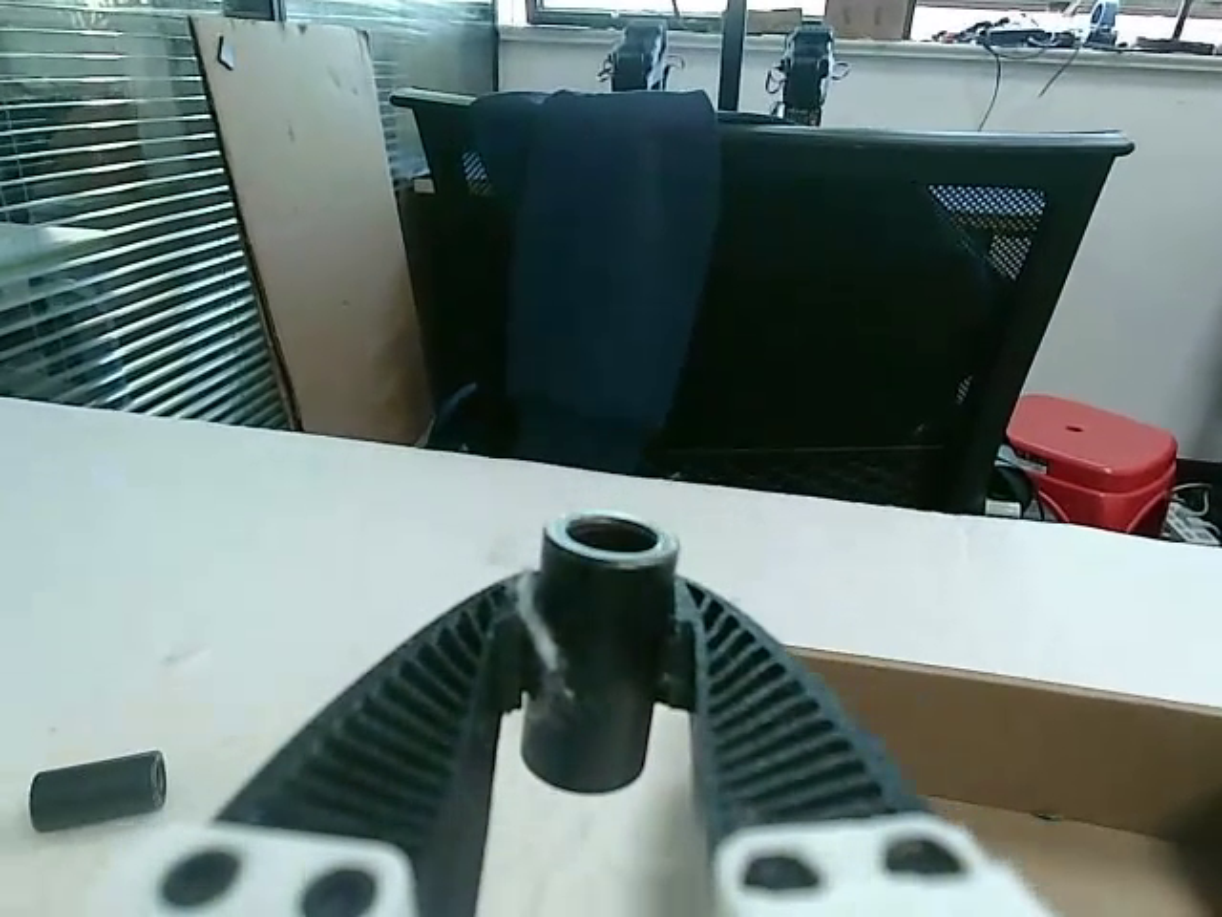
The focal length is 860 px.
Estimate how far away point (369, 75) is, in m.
1.47
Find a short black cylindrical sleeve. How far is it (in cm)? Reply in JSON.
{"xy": [602, 661], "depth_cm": 12.5}
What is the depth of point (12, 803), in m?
0.28
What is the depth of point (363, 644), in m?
0.36
